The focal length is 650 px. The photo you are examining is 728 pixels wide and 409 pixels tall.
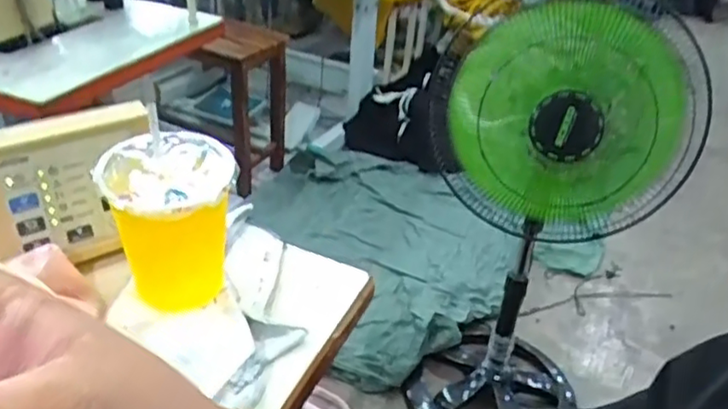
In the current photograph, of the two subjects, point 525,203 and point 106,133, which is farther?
point 525,203

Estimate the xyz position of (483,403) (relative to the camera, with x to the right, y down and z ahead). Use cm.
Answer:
(26.5, 44.0, 143.7)

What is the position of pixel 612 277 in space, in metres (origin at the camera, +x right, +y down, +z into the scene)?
(0.716, 0.210, 1.876)

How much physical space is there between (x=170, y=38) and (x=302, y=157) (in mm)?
954

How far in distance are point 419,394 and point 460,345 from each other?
162 mm

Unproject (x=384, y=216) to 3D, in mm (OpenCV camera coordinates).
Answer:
(68, 37, 2108)

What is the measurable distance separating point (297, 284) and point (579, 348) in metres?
1.213

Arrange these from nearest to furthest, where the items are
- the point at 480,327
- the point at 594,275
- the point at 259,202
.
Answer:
the point at 480,327 < the point at 594,275 < the point at 259,202

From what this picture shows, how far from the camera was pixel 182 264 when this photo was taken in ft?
2.036

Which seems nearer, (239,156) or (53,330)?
(53,330)

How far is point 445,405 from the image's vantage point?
1.477 meters

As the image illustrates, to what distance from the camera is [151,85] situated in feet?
4.645

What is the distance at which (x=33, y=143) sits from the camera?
0.597 m

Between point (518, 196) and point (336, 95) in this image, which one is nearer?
point (518, 196)

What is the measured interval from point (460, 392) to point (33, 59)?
111.3cm

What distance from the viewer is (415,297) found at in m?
1.740

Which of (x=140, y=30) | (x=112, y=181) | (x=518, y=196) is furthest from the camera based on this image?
(x=140, y=30)

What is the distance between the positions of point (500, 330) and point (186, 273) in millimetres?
918

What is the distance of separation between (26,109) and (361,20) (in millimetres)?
1759

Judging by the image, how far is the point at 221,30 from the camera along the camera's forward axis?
1543mm

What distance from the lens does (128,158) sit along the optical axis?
0.584 meters

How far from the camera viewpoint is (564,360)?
1.634 meters

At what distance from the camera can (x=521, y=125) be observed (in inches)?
40.32
